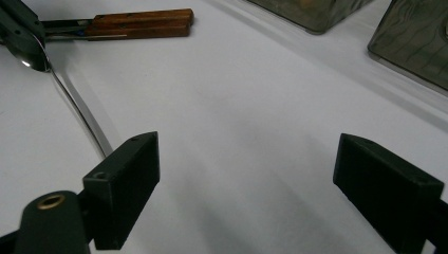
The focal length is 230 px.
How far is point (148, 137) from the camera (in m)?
0.081
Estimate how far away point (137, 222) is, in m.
0.116
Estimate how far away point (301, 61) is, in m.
0.181
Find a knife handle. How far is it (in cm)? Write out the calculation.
Location: (161, 23)
Endpoints: (85, 29), (193, 22)
Span in the image = sqrt((193 - 85)^2 + (29 - 22)^2) = 108 px
True span: about 10.0 cm
Depth = focal length * true span / span in the image = 230 * 10.0 / 108 = 21.3 cm
